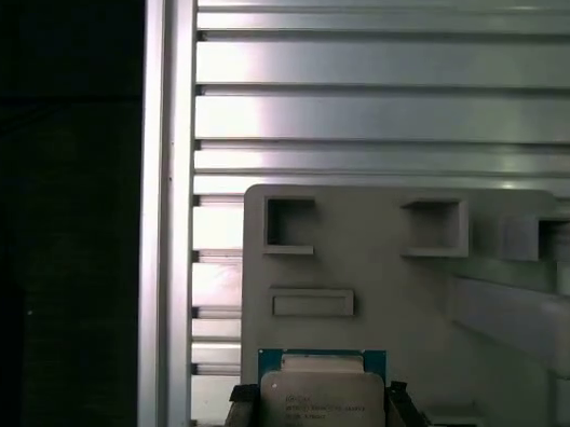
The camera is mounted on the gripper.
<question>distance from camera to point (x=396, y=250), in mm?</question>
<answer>~295 mm</answer>
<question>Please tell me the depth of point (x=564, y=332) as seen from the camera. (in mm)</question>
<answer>~154 mm</answer>
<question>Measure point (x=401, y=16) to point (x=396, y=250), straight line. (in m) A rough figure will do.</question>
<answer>~0.17 m</answer>
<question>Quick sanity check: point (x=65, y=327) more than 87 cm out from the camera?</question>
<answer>yes</answer>
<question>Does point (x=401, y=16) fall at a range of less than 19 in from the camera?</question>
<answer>yes</answer>
